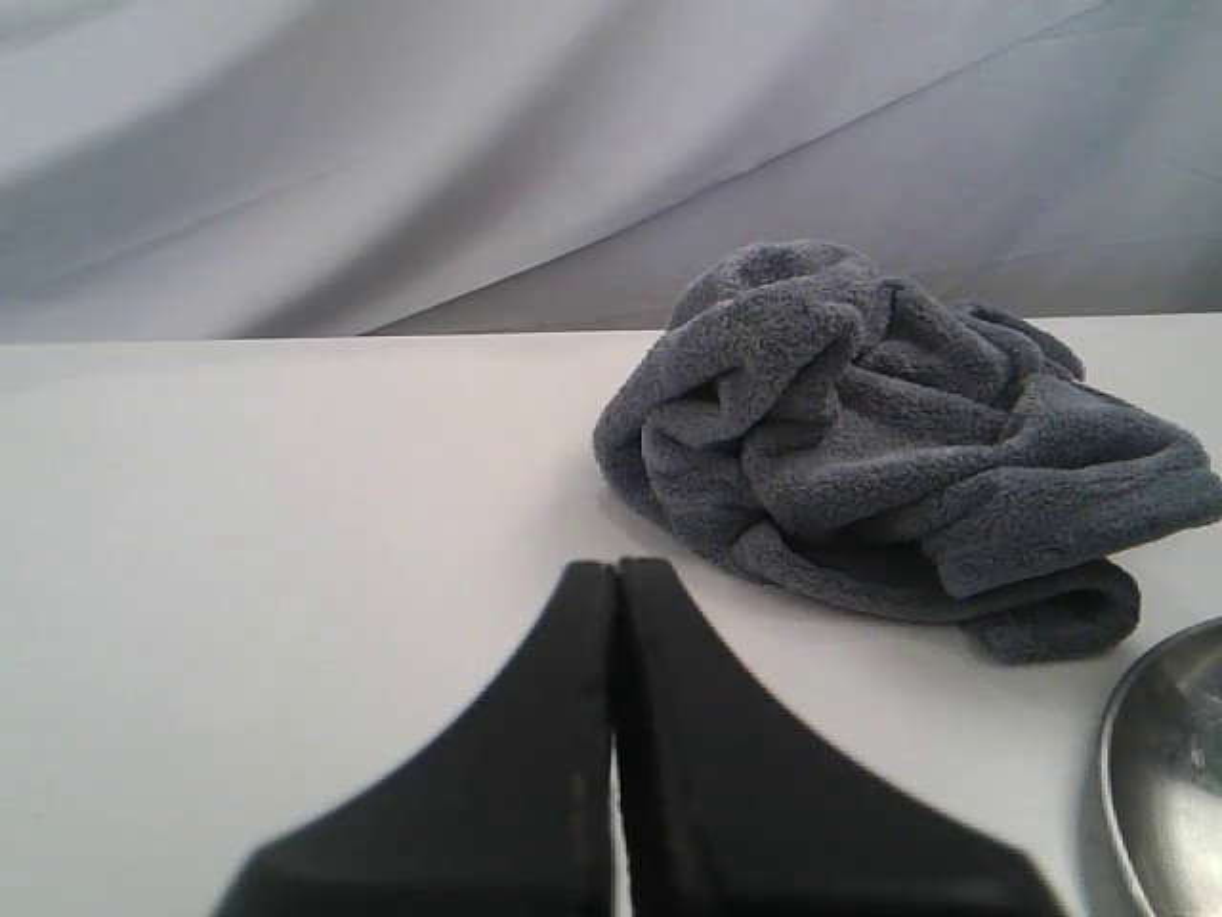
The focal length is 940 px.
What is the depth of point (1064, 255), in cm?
116.3
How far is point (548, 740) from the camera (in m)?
0.074
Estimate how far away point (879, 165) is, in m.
1.094
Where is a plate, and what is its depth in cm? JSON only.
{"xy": [1167, 767], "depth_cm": 32.2}
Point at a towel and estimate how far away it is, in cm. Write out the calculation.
Position in the image: (900, 438)
Edges: (648, 353), (1129, 549)
Span in pixels = sqrt((1129 - 648)**2 + (549 - 353)**2) = 519 px
Real span ~ 22.0 cm
Distance = focal length * real span / span in pixels = 940 * 22.0 / 519 = 39.8 cm
